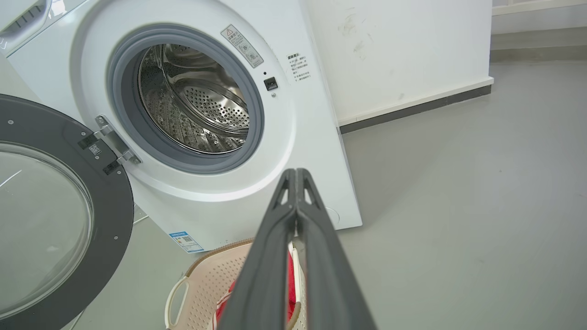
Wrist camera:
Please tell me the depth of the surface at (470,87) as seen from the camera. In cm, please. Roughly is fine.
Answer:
Depth: 94cm.
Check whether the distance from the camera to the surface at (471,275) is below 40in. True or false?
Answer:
true
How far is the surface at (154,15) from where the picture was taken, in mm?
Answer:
Close to 387mm.
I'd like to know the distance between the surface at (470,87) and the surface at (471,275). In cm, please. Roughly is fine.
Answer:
Estimated: 82cm.
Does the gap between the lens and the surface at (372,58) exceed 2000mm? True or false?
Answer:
false
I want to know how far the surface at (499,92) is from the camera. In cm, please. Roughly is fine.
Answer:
The camera is 95cm from the surface at (499,92).
